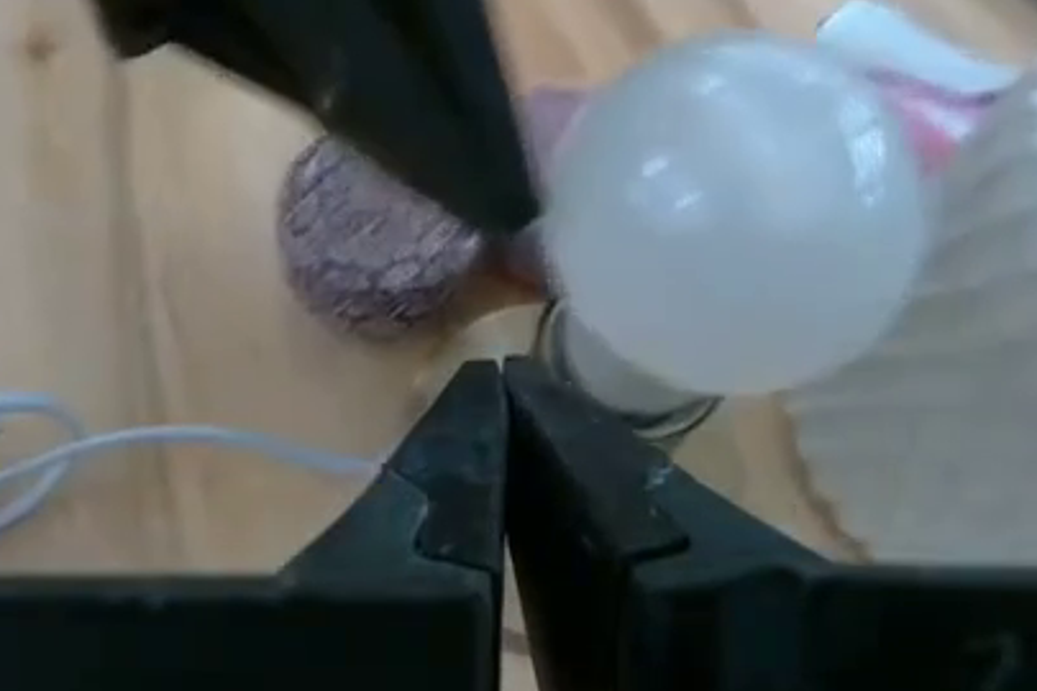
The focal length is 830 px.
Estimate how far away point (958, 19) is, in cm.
36.2
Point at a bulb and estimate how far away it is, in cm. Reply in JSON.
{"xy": [731, 226], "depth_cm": 11.8}
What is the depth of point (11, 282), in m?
0.257
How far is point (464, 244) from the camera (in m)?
0.232
